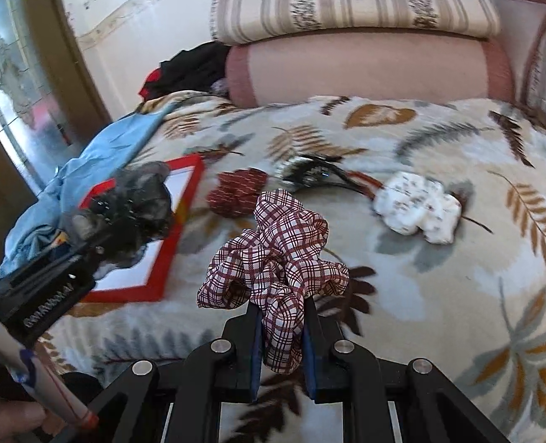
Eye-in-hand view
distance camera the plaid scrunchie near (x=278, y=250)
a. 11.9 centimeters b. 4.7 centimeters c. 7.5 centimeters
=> a. 11.9 centimeters
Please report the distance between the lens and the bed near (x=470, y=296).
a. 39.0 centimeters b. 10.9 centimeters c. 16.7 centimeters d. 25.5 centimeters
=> c. 16.7 centimeters
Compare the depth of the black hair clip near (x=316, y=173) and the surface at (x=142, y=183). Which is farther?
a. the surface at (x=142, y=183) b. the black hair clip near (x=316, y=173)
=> b. the black hair clip near (x=316, y=173)
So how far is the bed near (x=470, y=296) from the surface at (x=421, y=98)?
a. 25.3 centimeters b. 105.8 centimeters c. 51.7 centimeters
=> c. 51.7 centimeters
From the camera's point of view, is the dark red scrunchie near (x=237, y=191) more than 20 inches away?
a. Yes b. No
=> b. No
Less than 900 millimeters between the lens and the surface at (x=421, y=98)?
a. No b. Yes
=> b. Yes
